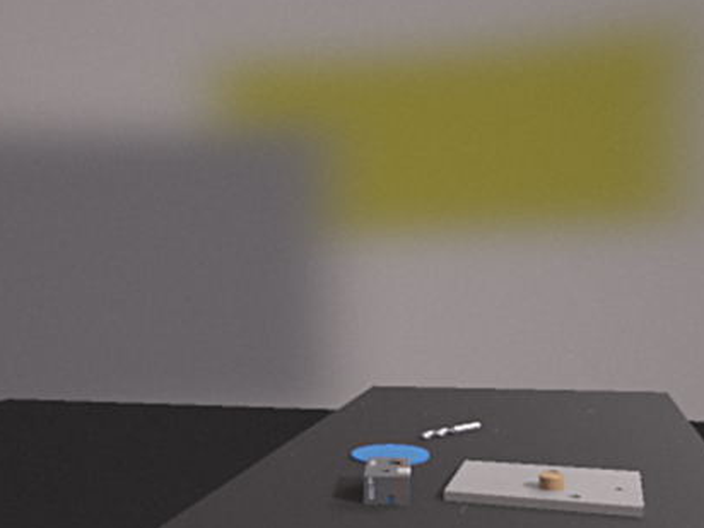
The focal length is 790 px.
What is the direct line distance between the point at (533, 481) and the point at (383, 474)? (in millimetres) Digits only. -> 175
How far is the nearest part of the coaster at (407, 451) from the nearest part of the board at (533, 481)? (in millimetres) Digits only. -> 62
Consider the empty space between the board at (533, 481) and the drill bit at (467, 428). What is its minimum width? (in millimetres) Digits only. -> 163
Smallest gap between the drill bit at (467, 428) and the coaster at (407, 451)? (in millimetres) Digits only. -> 52
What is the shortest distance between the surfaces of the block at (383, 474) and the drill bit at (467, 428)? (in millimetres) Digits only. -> 224
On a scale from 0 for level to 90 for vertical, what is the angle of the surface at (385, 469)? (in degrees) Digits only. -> 1
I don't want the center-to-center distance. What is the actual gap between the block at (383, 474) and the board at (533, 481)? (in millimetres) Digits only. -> 37
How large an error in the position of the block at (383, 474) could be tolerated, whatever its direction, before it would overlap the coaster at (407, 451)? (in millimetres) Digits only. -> 80
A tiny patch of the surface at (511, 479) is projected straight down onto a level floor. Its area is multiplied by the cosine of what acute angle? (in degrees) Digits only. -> 0
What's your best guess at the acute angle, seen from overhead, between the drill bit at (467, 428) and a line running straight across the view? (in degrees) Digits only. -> 36
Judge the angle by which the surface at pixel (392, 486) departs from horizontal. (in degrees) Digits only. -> 89
